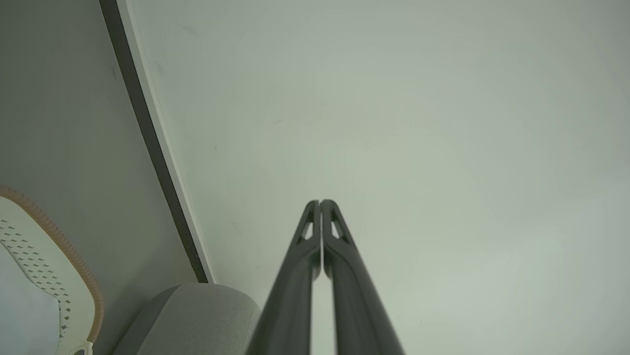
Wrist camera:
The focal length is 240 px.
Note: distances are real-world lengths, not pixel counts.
Measure how far the spot at (180, 66) and the spot at (567, 199) are from each other.
Answer: 1.048 m
The spot at (190, 322) is how far from the camera?
Answer: 0.538 m
Estimate the distance that separates the spot at (480, 204) and the spot at (501, 248).
Answer: 0.204 m
The spot at (382, 17) or the spot at (501, 248), which one's closer?
Answer: the spot at (382, 17)
Is the spot at (181, 195) more remote from the camera than the spot at (180, 66)? (Y/N)
Answer: Y
Can you tell how far the spot at (567, 199) is from the camera?
Answer: 0.624 m
Length of the straight line joining the spot at (181, 195) and the spot at (190, 322)?
Answer: 0.355 m
I'd like the distance from the camera to the spot at (480, 204).
Answer: 0.670 m
